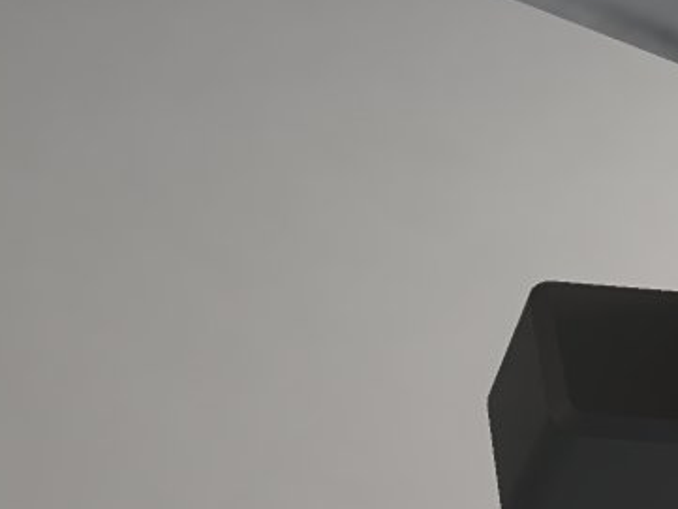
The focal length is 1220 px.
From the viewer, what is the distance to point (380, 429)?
0.65 metres

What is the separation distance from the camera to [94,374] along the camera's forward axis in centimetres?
64.9

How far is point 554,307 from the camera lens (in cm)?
33.8

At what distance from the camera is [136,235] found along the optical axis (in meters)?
0.72

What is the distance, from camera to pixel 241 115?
2.663 ft
